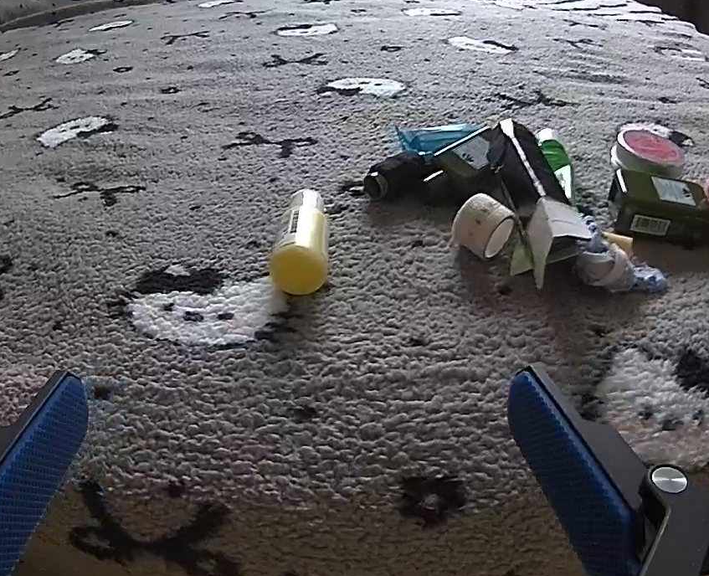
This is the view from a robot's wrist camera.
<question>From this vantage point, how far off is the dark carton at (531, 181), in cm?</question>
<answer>28.3</answer>
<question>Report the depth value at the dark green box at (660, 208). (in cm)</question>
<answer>30.9</answer>
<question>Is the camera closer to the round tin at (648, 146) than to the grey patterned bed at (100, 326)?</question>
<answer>nope</answer>
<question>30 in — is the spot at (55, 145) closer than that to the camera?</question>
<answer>yep</answer>
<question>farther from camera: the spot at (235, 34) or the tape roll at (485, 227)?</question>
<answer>spot at (235, 34)</answer>
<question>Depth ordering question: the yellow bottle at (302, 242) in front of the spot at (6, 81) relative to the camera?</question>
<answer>yep</answer>
